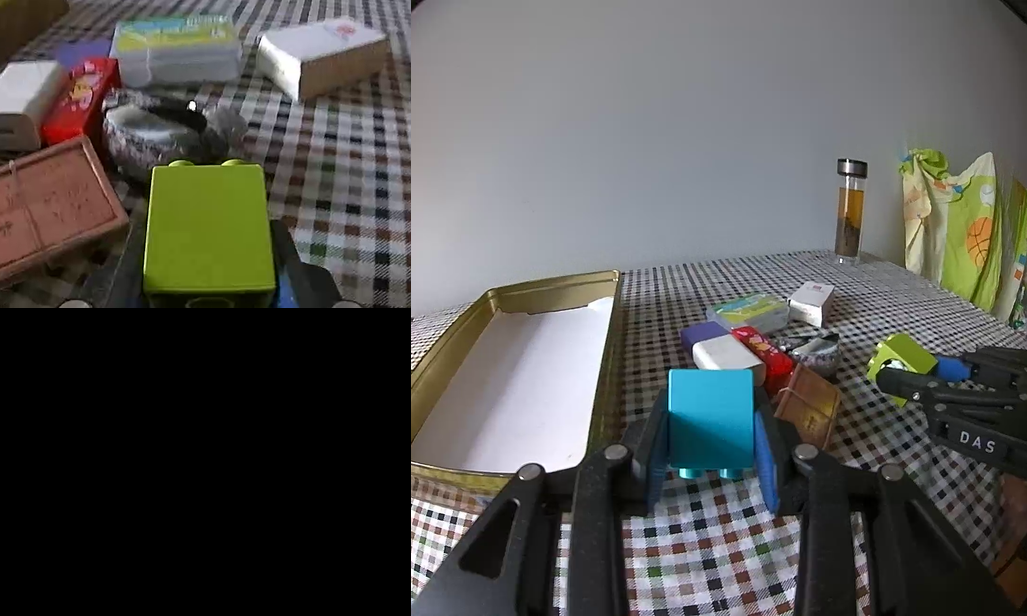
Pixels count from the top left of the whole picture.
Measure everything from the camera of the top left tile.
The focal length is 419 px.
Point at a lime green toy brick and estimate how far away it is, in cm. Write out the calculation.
Position in the image: (207, 234)
Edges: (145, 245), (272, 242)
Span in pixels = √((272 − 145)² + (245 − 242)²) = 127 px
Actual span ≈ 3.1 cm
Distance from the camera = focal length × actual span ÷ span in pixels = 419 × 3.1 ÷ 127 = 10.2 cm
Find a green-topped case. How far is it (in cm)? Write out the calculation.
Position in the image: (178, 44)
Edges: (109, 55), (241, 46)
Span in pixels = √((241 − 109)² + (55 − 46)²) = 132 px
Actual span ≈ 7.7 cm
Distance from the camera = focal length × actual span ÷ span in pixels = 419 × 7.7 ÷ 132 = 24.4 cm
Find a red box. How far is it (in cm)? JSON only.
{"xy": [83, 98], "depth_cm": 18.8}
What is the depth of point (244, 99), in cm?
23.8
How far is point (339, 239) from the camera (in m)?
0.16
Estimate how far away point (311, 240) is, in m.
0.16
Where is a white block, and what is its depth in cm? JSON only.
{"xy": [15, 105], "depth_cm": 17.4}
